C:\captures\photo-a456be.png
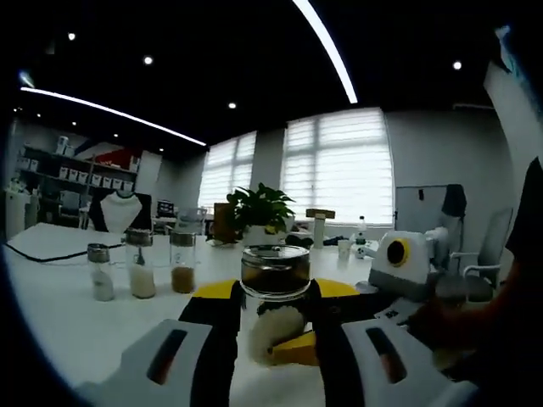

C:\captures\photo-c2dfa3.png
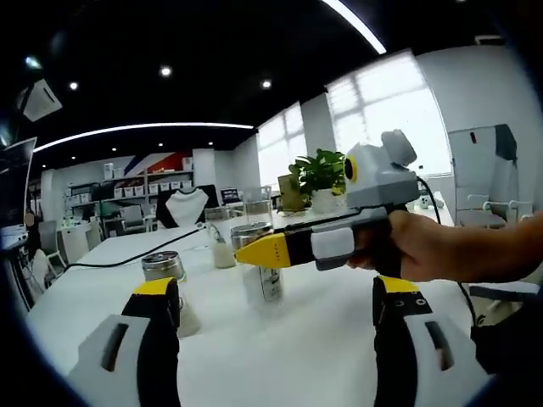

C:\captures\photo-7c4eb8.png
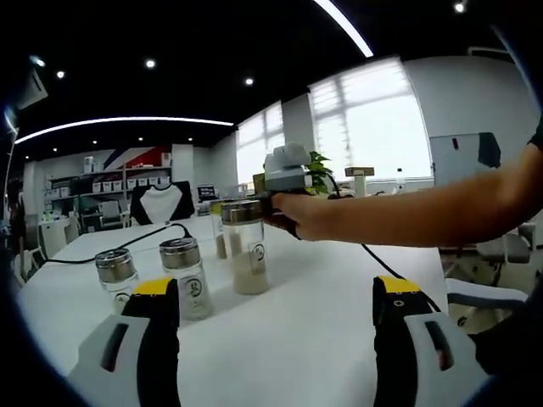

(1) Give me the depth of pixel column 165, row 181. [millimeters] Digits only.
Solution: 4191
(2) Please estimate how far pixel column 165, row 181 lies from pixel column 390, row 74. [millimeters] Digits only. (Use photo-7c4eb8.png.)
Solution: 5486
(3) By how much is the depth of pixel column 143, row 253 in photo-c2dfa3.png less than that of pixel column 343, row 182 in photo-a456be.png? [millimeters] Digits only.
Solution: 2010
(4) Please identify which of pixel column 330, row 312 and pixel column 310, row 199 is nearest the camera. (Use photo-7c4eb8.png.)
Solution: pixel column 330, row 312
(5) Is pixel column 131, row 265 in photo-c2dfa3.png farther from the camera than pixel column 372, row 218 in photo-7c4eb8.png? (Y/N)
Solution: Y.
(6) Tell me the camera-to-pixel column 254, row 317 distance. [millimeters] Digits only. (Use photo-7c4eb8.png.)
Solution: 165
